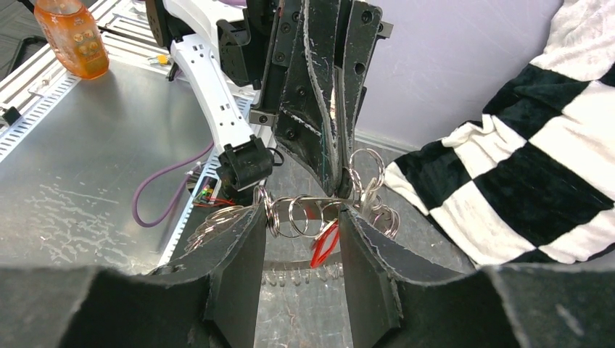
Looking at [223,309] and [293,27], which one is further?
[293,27]

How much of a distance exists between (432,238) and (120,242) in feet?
1.989

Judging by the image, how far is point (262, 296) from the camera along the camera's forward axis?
0.538 meters

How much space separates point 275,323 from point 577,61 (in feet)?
2.153

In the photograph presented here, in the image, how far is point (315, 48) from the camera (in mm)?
184

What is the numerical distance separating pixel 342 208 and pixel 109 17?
0.981 metres

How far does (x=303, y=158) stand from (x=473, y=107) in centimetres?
68.5

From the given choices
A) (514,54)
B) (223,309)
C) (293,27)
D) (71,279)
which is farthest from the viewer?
(514,54)

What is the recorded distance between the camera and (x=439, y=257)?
0.653 metres

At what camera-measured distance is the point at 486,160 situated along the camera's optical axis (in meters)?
0.598

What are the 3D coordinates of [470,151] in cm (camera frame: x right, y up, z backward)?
(33.4, 4.7, -63.5)

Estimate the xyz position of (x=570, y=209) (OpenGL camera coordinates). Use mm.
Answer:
(439, -57, -515)

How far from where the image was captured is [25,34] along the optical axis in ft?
5.617

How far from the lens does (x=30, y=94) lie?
65.0 cm

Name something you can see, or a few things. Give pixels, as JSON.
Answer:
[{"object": "small red tag", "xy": [325, 247]}]

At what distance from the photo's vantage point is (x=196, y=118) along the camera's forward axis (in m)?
0.712

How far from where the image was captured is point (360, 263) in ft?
0.293

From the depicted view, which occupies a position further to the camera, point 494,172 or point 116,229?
point 494,172
